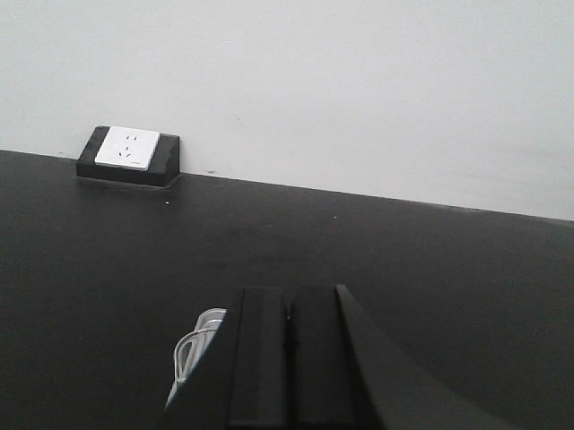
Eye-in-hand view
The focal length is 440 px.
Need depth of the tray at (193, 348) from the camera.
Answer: 37.2 centimeters.
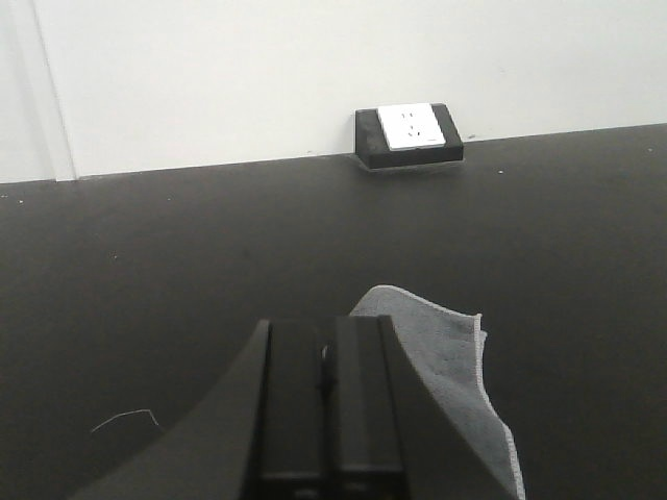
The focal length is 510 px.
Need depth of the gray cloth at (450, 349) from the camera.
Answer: 36.8 centimeters.
